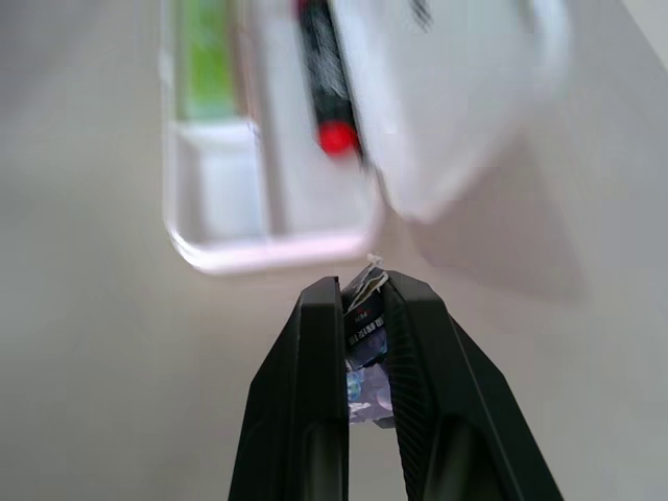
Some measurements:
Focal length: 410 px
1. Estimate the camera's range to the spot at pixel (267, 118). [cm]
19.4 centimetres.
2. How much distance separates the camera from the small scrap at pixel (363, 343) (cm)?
8.9 centimetres.
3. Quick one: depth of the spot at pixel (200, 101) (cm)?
18.0 centimetres.
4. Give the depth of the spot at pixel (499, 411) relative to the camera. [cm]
6.1 centimetres.
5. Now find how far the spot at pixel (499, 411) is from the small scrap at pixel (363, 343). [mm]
33 millimetres.
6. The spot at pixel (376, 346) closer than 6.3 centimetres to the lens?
No.
